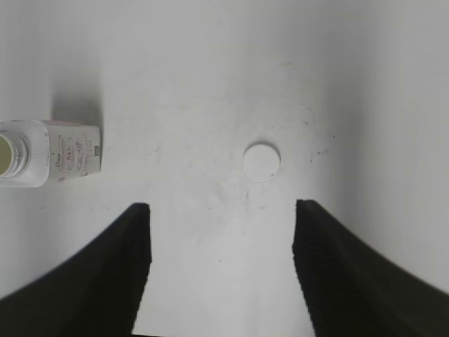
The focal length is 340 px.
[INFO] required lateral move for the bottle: left
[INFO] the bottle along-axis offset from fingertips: 169 millimeters
